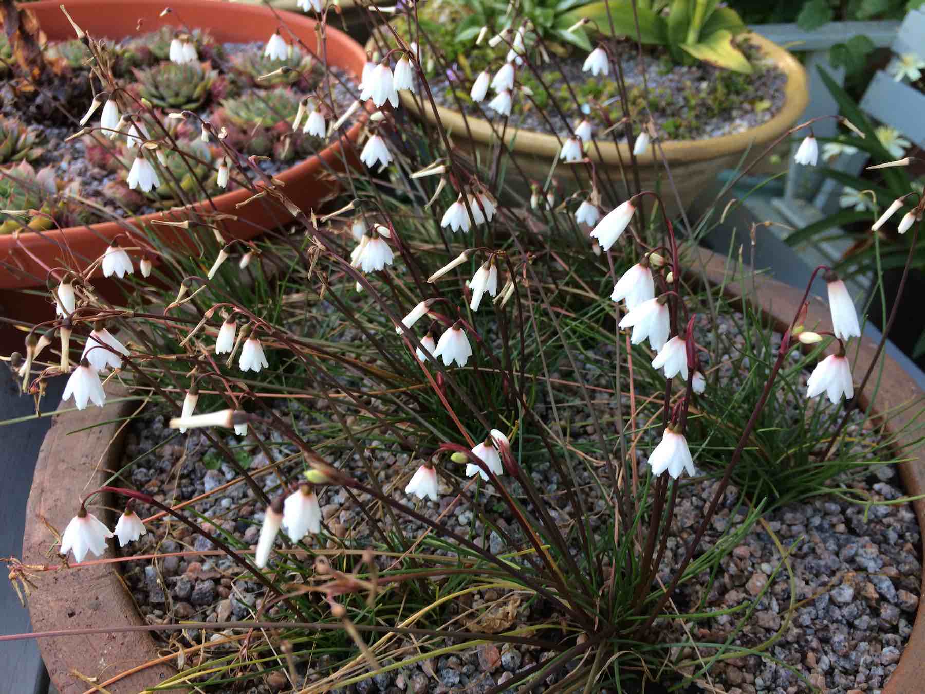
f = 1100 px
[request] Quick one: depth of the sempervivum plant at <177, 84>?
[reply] 50.8 centimeters
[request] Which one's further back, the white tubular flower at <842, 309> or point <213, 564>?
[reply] point <213, 564>
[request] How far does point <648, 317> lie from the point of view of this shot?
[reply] 28.5 centimeters
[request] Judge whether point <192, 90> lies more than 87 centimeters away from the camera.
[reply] no
